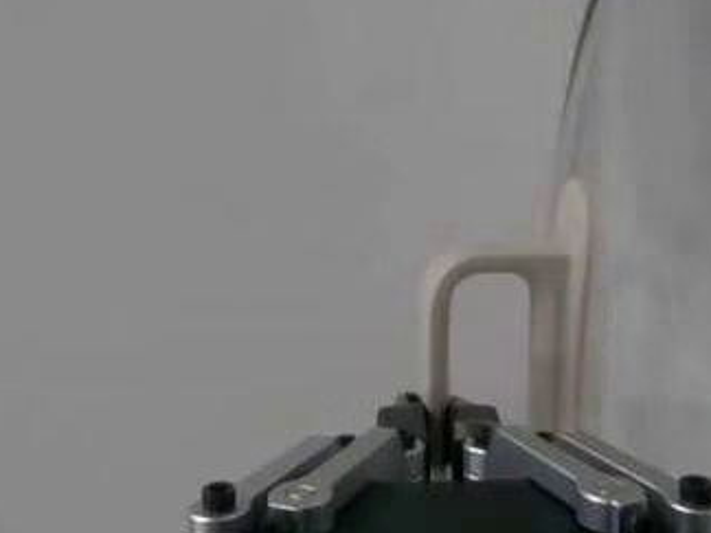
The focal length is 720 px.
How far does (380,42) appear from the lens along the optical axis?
0.535 meters

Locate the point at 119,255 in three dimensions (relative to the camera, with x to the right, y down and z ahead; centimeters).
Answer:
(-18.2, -0.9, 56.8)

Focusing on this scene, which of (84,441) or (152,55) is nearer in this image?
(152,55)

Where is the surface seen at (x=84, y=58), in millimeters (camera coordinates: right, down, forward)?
(-199, -154, 537)

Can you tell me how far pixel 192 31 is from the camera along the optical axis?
53.7 centimetres

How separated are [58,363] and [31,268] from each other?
77mm

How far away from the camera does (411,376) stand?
0.580 m

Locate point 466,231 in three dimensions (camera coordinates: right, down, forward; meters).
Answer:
(0.087, -0.028, 0.558)

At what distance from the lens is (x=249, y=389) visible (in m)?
0.585

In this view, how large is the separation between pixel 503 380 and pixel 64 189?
372mm

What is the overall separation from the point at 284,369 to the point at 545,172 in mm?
257

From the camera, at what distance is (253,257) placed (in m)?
0.566

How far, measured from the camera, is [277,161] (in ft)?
1.814

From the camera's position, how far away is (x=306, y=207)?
0.559 metres

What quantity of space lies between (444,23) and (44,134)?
310 millimetres

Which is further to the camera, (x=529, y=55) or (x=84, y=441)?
(x=84, y=441)

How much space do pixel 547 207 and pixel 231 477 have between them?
0.334 meters

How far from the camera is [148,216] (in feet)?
1.845

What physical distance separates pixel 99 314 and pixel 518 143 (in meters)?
0.351

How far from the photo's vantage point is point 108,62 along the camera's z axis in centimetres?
54.0
